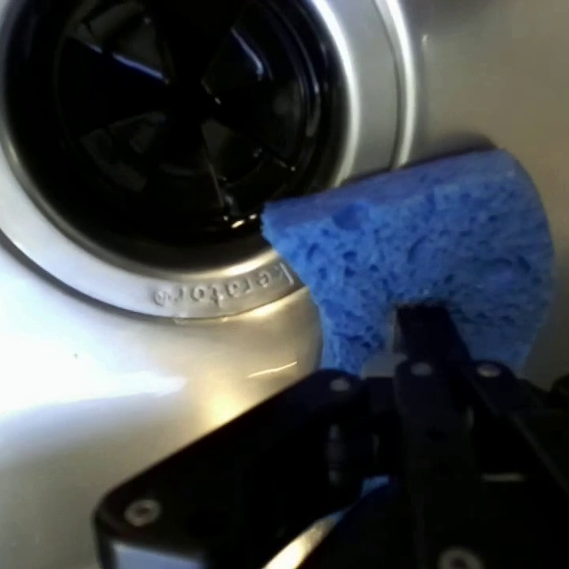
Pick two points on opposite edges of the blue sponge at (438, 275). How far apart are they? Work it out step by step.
Real span ≈ 6.4 cm
Opposite edges: (318, 306), (552, 246)
Span in the image = √((552 - 318)² + (306 - 246)²) = 242 px
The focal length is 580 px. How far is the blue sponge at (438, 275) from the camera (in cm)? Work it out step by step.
Distance = focal length · real span / span in the image = 580 · 6.4 / 242 = 15.3 cm
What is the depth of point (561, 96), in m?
0.15
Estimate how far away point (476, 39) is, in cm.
14.7
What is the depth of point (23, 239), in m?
0.16
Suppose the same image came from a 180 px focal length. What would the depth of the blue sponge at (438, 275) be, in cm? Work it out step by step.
Distance = focal length · real span / span in the image = 180 · 6.4 / 242 = 4.8 cm
